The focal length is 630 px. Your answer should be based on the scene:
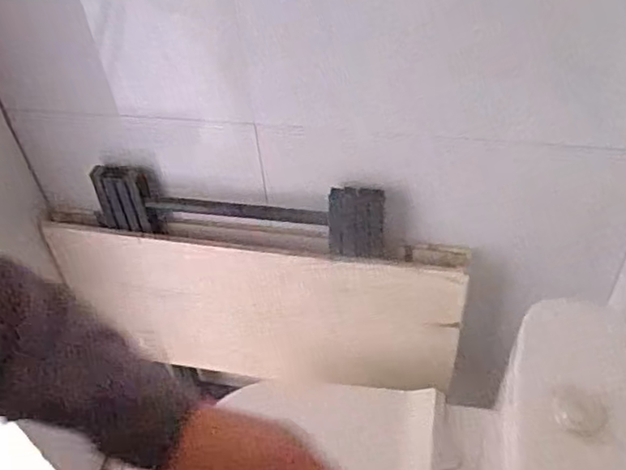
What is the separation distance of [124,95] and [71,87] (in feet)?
0.29

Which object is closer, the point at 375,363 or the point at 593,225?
the point at 593,225

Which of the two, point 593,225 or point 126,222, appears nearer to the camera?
point 593,225

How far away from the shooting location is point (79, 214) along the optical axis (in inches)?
45.85

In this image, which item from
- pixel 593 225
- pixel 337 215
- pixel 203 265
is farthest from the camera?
pixel 203 265

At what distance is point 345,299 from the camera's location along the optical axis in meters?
1.13

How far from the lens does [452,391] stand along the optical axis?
1.16 metres

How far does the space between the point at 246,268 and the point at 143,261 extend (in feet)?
0.66

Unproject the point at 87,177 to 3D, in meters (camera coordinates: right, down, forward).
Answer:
(-0.401, -0.102, 1.124)

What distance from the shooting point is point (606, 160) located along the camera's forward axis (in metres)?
0.87

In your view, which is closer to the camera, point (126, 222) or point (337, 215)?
point (337, 215)

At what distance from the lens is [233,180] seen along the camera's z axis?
1059 mm

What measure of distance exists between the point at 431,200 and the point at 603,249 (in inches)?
10.47

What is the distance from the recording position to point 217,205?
108.0cm

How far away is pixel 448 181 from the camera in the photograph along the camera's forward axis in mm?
964

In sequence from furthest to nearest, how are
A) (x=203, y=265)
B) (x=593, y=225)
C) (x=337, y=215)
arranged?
(x=203, y=265)
(x=337, y=215)
(x=593, y=225)

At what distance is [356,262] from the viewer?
42.42 inches

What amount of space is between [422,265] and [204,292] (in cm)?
41.0

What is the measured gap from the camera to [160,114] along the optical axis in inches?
40.56

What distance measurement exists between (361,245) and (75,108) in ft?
1.74

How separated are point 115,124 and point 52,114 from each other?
0.11m

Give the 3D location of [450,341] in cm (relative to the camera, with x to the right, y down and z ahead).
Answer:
(24.4, 18.9, 112.1)

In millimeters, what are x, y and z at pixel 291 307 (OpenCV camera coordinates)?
(-40, 134, 1165)
